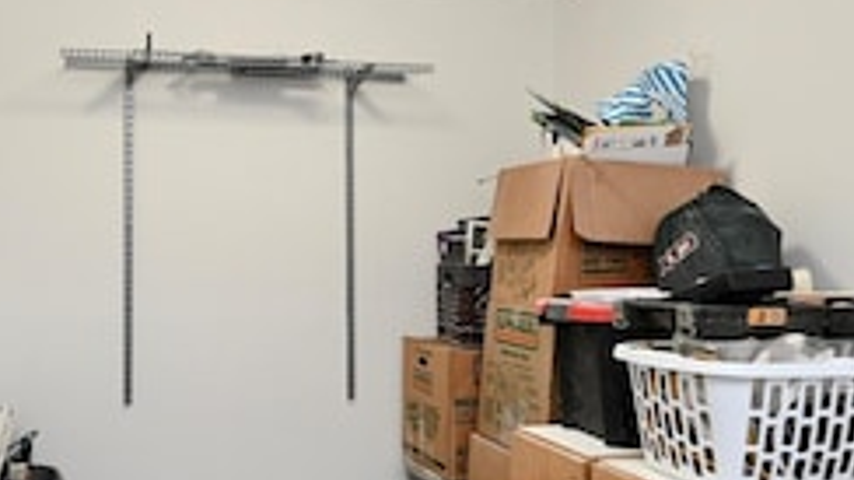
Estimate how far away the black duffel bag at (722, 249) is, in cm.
205.5
